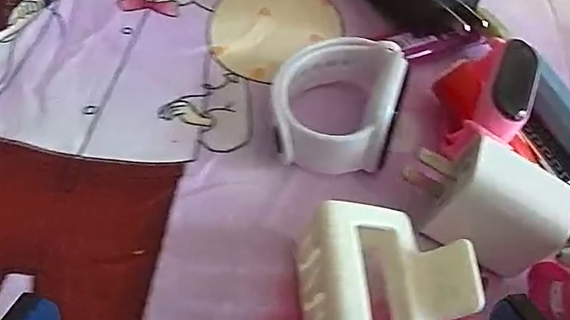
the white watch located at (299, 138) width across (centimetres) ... 4
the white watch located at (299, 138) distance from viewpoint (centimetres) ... 17
